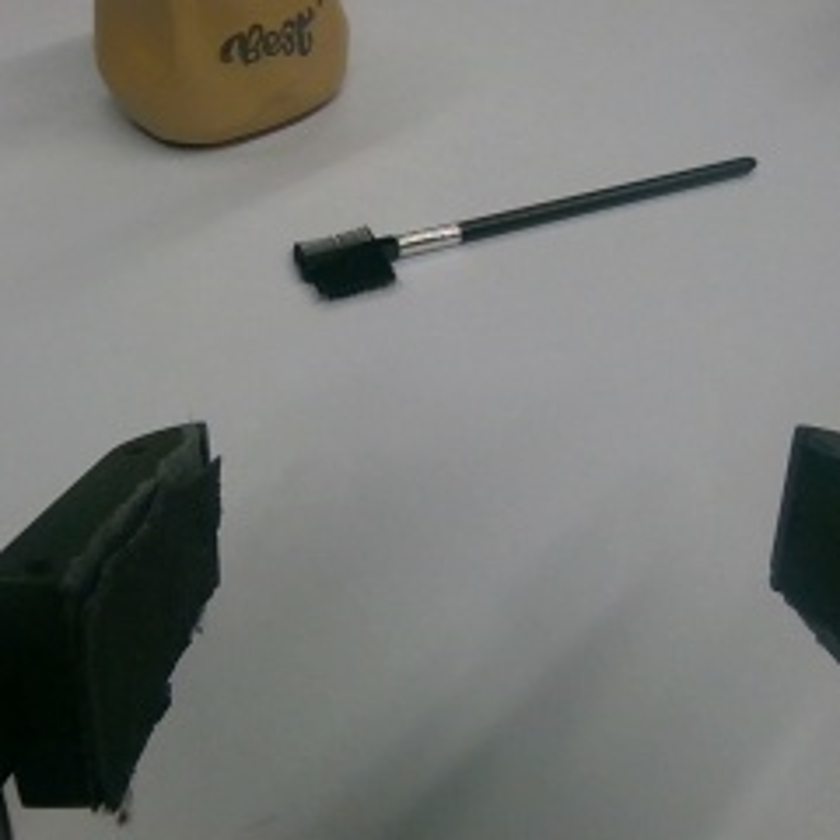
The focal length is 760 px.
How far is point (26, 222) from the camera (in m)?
0.232
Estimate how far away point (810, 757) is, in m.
0.151
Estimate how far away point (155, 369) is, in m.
0.201
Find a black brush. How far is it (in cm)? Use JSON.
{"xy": [344, 260], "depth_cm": 22.5}
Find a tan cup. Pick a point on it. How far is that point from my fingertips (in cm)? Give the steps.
Where the fingertips would meet: pixel (495, 470), depth ≈ 11.4 cm
Tan cup: pixel (215, 64), depth ≈ 23.4 cm
Forward = object depth - fingertip depth = 23.4 - 11.4 = 12.0 cm
Right of the fingertips ≈ -7.6 cm
Down from the fingertips ≈ -11.8 cm
Total distance = √(forward² + right² + down²) = √(12.0² + (-7.6)² + (-11.8)²) = 18.5 cm
